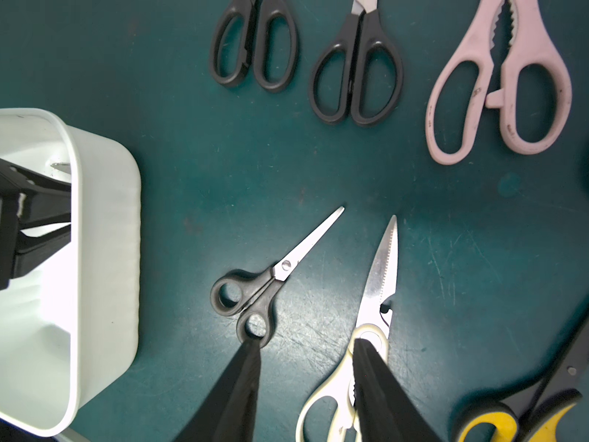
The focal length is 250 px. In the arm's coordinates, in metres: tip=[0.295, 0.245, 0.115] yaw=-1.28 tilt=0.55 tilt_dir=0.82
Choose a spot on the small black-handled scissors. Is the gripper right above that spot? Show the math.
Small black-handled scissors: at (259, 289)
Going straight down, the gripper lands at: (339, 289)
Error right in the picture ≈ -0.067 m
Error up in the picture ≈ -0.004 m
Picture right, in the arm's axes = (cos(yaw), sin(yaw)) = (cos(-1.28), sin(-1.28)) = (0.287, -0.958)
Picture up, in the arm's axes = (-sin(yaw), cos(yaw)) = (0.958, 0.287)
Move = error right × picture right + error up × picture up = -0.067 × (0.287, -0.958) + (-0.004) × (0.958, 0.287) = (-0.023, 0.063) m
Target = tip + move = (0.295, 0.245) + (-0.023, 0.063) = (0.272, 0.308) m
Distance to move = √((-0.023)² + 0.063²) = 0.067 m
Lined up (within 0.02 m)? 0.067 ≥ 0.02, so no
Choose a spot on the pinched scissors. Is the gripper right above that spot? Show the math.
Pinched scissors: at (531, 49)
Going straight down, the gripper lands at: (339, 289)
Error right in the picture ≈ 0.116 m
Error up in the picture ≈ 0.149 m
Picture right, in the arm's axes = (cos(yaw), sin(yaw)) = (cos(-1.28), sin(-1.28)) = (0.287, -0.958)
Picture up, in the arm's axes = (-sin(yaw), cos(yaw)) = (0.958, 0.287)
Move = error right × picture right + error up × picture up = 0.116 × (0.287, -0.958) + 0.149 × (0.958, 0.287) = (0.176, -0.068) m
Target = tip + move = (0.295, 0.245) + (0.176, -0.068) = (0.471, 0.177) m
Distance to move = √(0.176² + (-0.068)²) = 0.189 m
Lined up (within 0.02 m)? 0.189 ≥ 0.02, so no
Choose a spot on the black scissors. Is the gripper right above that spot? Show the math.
Black scissors: at (524, 416)
Going straight down, the gripper lands at: (339, 289)
Error right in the picture ≈ 0.119 m
Error up in the picture ≈ -0.067 m
Picture right, in the arm's axes = (cos(yaw), sin(yaw)) = (cos(-1.28), sin(-1.28)) = (0.287, -0.958)
Picture up, in the arm's axes = (-sin(yaw), cos(yaw)) = (0.958, 0.287)
Move = error right × picture right + error up × picture up = 0.119 × (0.287, -0.958) + (-0.067) × (0.958, 0.287) = (-0.030, -0.133) m
Target = tip + move = (0.295, 0.245) + (-0.030, -0.133) = (0.265, 0.112) m
Distance to move = √((-0.030)² + (-0.133)²) = 0.136 m
Lined up (within 0.02 m)? 0.136 ≥ 0.02, so no
